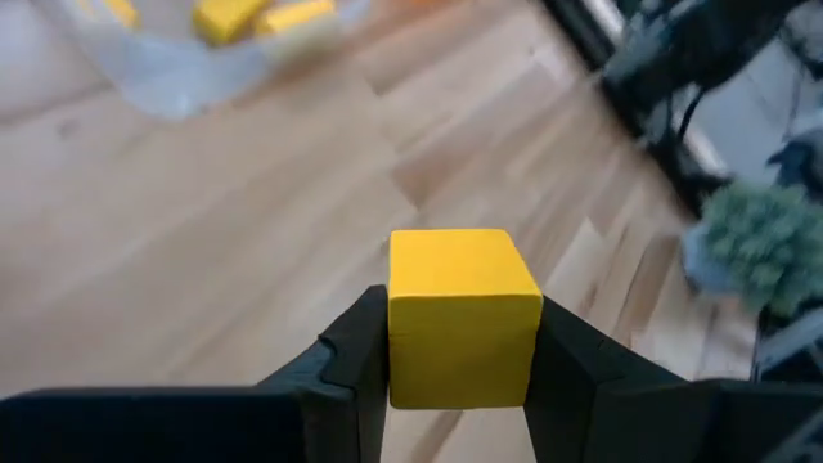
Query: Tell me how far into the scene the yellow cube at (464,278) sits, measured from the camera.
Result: 88 mm
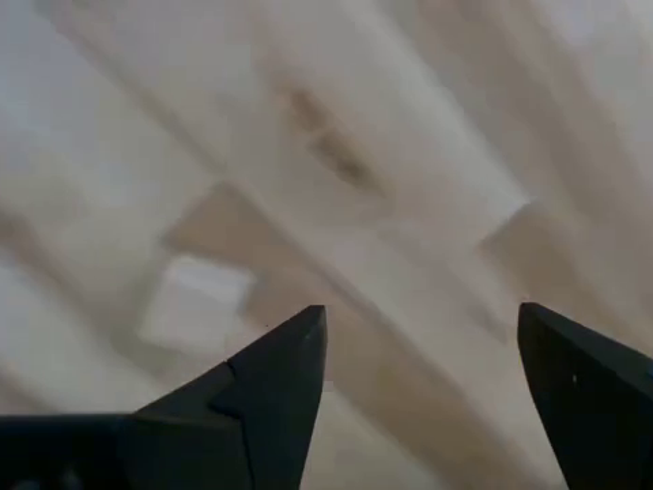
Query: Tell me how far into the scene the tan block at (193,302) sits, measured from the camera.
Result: 192 mm
